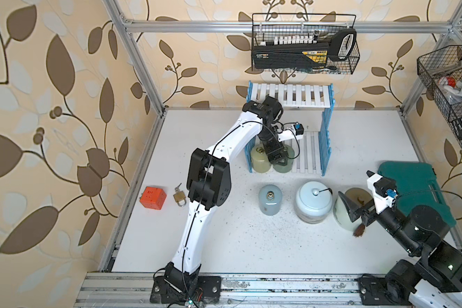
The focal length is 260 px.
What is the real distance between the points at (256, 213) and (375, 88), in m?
0.763
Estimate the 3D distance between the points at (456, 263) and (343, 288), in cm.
35.4
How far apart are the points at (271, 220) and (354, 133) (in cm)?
58.6
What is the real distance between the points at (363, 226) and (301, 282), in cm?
25.3
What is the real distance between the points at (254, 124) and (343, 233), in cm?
49.8
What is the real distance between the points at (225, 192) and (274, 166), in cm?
40.0
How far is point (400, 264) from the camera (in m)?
0.688
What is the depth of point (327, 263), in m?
0.806
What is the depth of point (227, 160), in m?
0.593
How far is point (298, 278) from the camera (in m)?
0.779
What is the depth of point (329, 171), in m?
1.017
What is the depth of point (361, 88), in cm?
117.6
